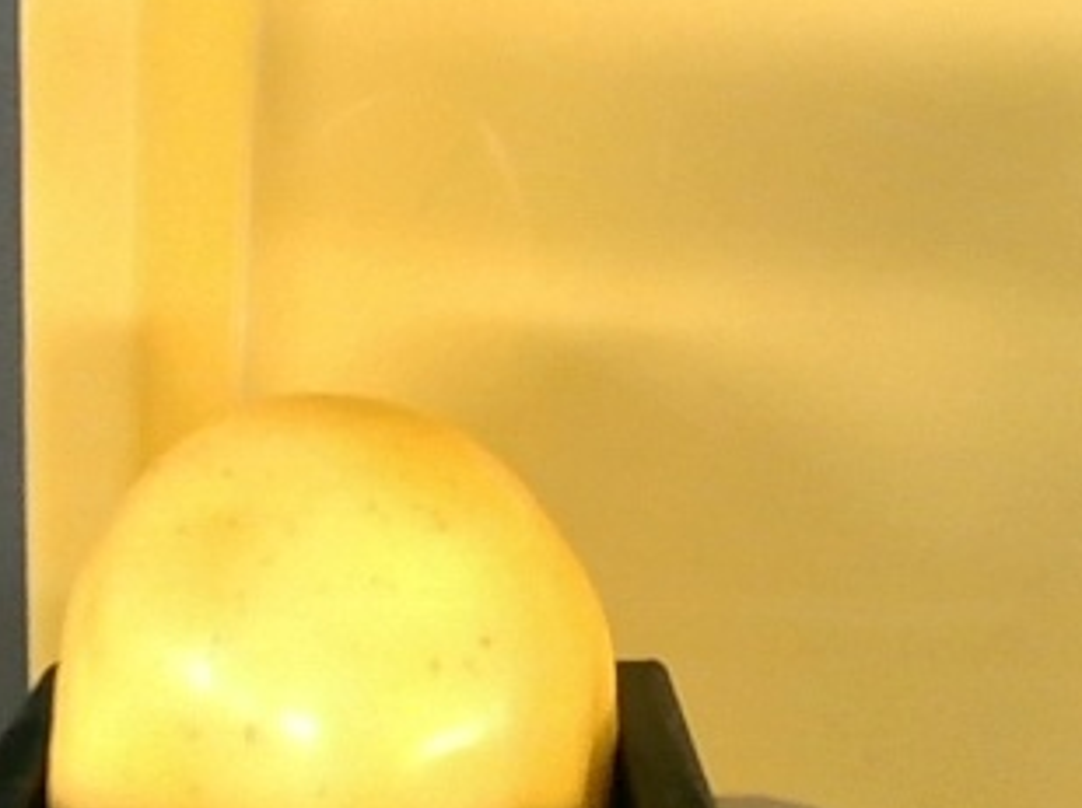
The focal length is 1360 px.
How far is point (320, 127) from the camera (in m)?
0.191
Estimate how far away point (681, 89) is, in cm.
19.1
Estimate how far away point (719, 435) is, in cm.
20.7
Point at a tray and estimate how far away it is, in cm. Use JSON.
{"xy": [880, 50], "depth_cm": 19.0}
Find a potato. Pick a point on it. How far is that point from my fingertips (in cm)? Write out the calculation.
Where the fingertips would meet: at (359, 786), depth ≈ 16.4 cm
Potato: at (337, 704), depth ≈ 11.4 cm
Ahead = object depth − fingertip depth = 11.4 − 16.4 = -5.0 cm
Right of the fingertips ≈ 0.1 cm
Down from the fingertips ≈ -2.6 cm
Total distance = √(ahead² + right² + down²) = √((-5.0)² + 0.1² + (-2.6)²) = 5.6 cm
